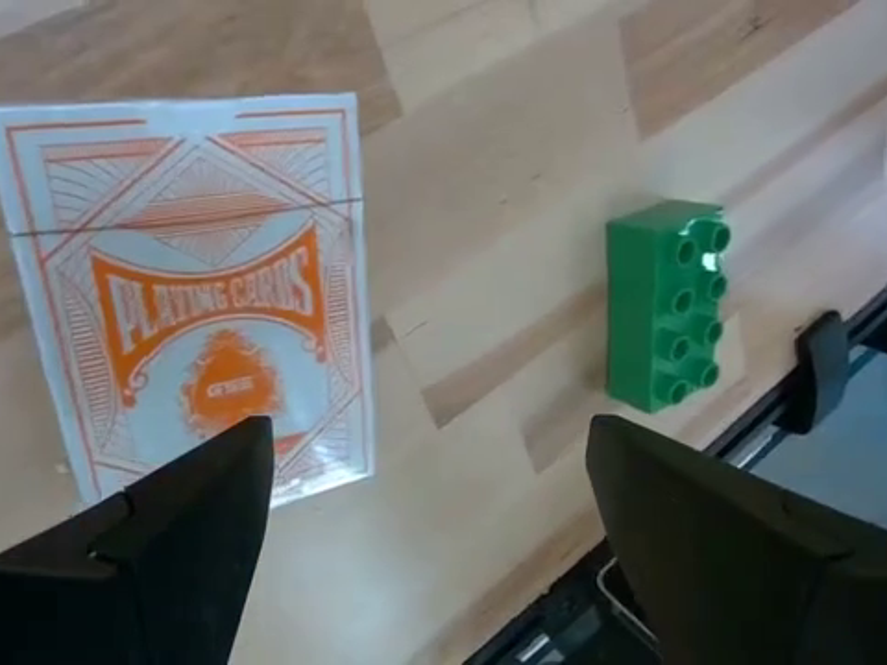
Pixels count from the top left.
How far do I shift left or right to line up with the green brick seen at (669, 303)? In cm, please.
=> right by 7.9 centimetres
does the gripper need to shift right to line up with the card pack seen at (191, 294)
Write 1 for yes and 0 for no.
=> 0
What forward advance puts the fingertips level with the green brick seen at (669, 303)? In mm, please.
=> 84 millimetres
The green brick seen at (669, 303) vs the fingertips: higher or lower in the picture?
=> higher
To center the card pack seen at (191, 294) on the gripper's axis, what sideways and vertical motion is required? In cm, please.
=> left by 4.9 centimetres; up by 2.3 centimetres
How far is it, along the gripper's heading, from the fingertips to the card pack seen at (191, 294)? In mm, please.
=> 17 millimetres
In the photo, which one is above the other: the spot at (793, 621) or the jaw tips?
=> the jaw tips
